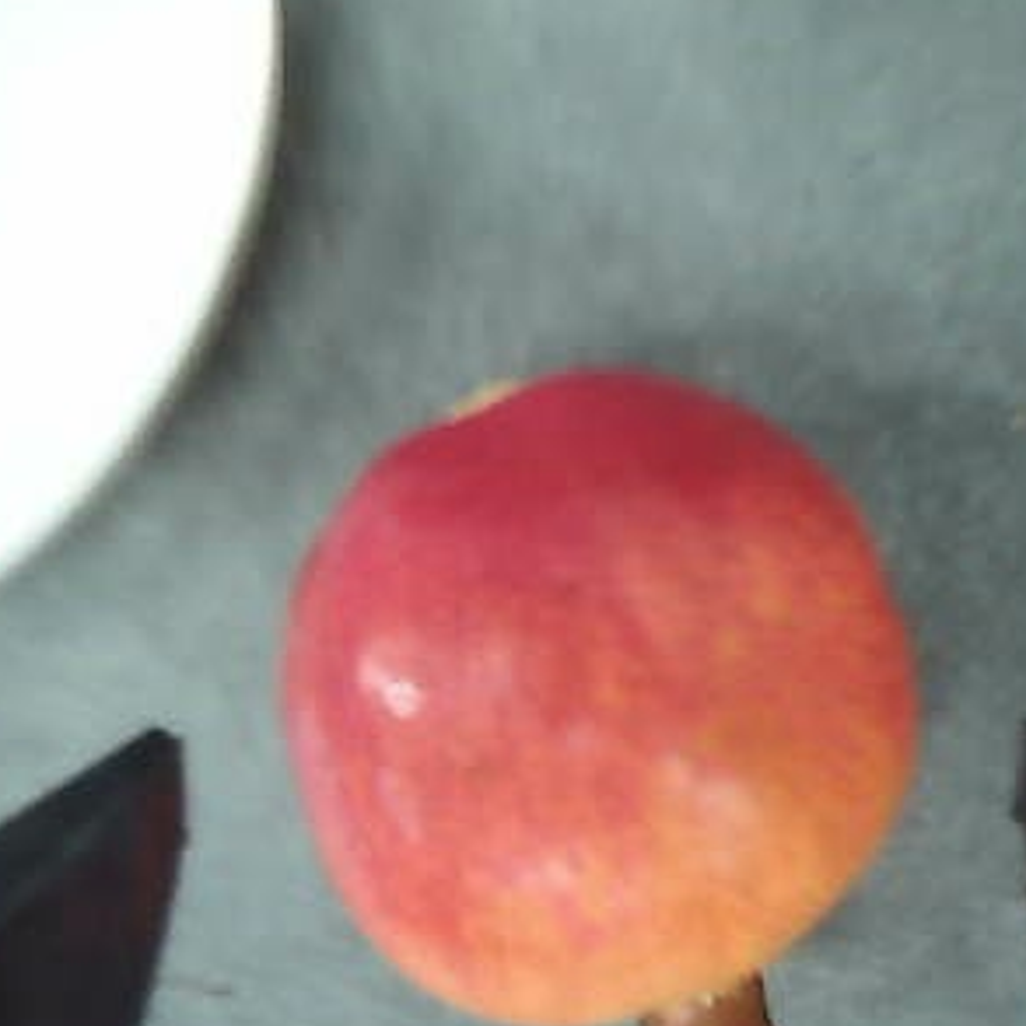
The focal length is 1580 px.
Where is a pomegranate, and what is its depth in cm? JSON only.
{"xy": [604, 684], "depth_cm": 16.2}
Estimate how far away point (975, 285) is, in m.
0.23
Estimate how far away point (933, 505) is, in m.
0.23
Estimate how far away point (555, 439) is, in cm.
18.1
